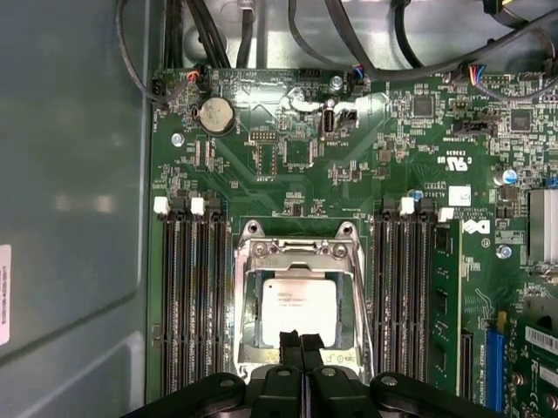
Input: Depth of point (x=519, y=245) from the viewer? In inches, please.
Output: 8 in
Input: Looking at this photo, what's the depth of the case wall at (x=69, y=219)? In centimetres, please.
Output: 14 cm
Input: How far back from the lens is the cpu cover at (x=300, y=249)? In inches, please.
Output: 8 in
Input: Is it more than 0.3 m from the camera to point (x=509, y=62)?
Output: nope
